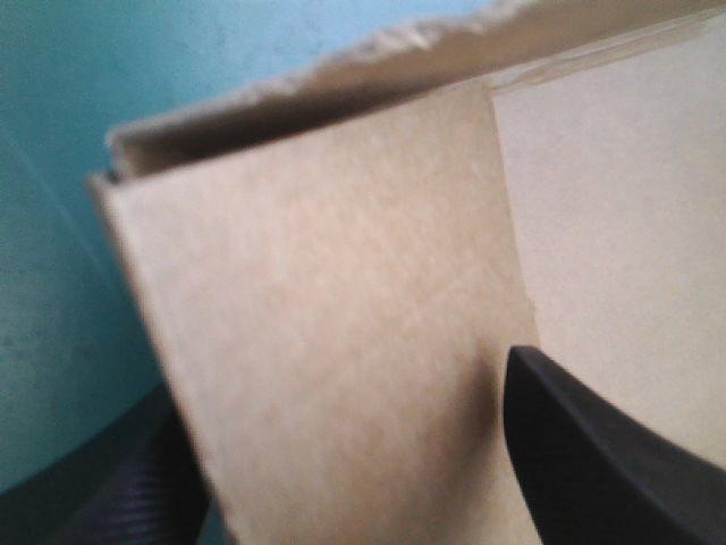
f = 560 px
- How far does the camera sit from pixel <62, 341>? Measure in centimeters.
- 18cm.
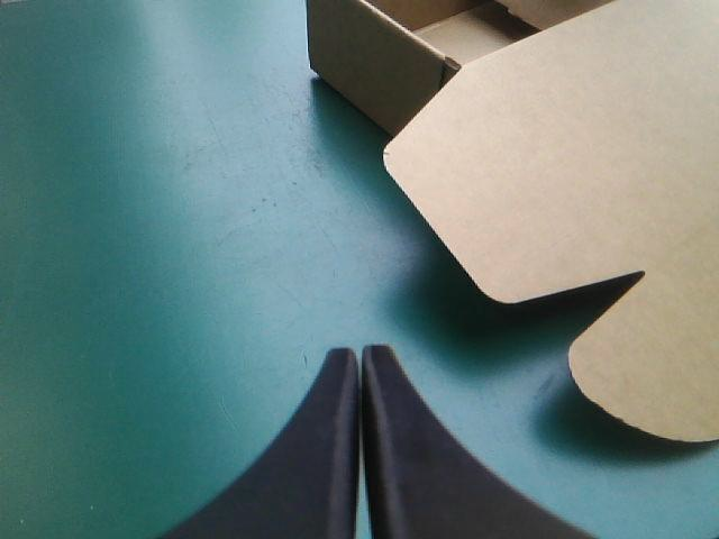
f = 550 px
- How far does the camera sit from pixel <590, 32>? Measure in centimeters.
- 42cm.
